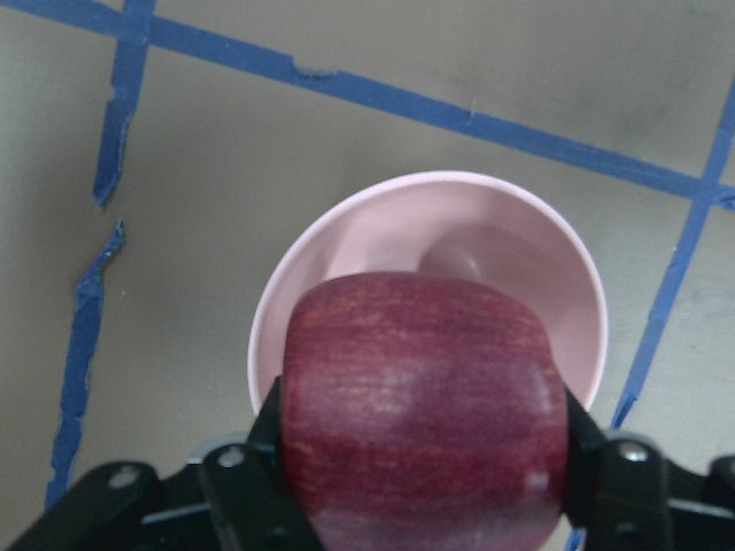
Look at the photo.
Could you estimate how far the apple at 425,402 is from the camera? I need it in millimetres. 122 millimetres
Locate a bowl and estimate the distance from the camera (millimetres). 459,219, 221 millimetres
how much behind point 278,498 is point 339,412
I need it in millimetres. 33 millimetres
